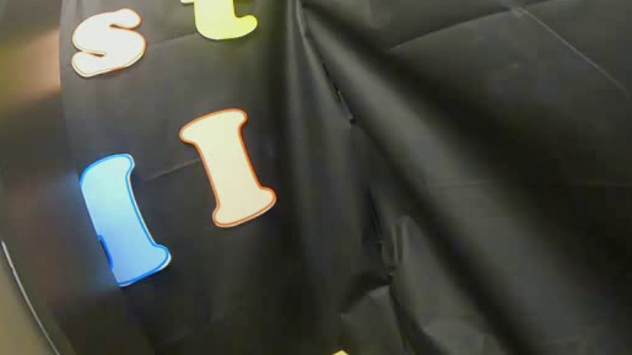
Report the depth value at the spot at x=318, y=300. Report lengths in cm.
Around 101.4 centimetres
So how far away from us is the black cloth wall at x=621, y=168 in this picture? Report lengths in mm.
Around 453 millimetres
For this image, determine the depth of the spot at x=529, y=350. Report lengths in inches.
Around 24.7 inches
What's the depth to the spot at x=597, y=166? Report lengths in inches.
Around 19.3 inches
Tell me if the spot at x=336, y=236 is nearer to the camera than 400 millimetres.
No
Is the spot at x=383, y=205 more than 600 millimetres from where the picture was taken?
Yes
